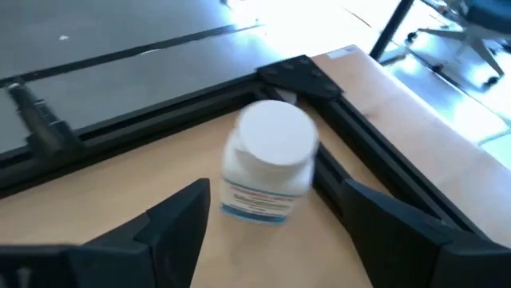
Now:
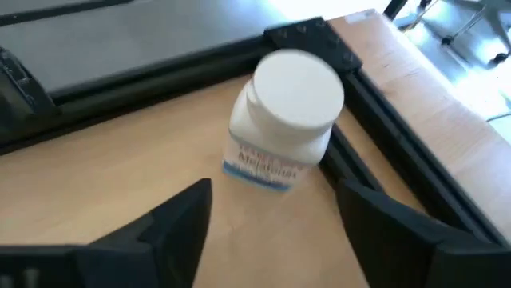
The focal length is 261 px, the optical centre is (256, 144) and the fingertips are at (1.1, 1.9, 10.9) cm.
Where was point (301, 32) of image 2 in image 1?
[288, 69]
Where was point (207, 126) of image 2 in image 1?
[206, 156]
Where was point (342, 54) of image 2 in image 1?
[323, 85]
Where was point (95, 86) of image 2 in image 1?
[111, 124]
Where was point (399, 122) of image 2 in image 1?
[381, 140]
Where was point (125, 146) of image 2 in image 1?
[135, 176]
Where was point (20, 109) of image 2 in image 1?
[52, 146]
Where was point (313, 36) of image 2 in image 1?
[299, 71]
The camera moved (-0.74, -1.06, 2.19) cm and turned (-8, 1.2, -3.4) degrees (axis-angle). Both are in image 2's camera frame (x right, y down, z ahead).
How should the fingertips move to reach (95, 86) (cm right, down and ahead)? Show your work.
Same point in image 1: (111, 124)
Lens distortion: small
Without the rotation = (111, 124) rotated by (8, -1.2, 3.4) degrees = (103, 77)
Disparity in y = 77 − 86 = -9 px, too small to triangulate
Estimated depth ≈ 16.1 cm
Right of the camera = (x − centre x) × depth / focal length = (95 − 256) × 16.1 / 261 = -9.9 cm
Down from the camera = (y − centre y) × depth / focal length = (86 − 144) × 16.1 / 261 = -3.6 cm
Offset = (right, down, depth) − fingertips = (-9.9, -3.6, 16.1) − (1.1, 1.9, 10.9) = (-11.0, -5.5, 5.2) cm
If I closed now, would that point be between the fingertips? no
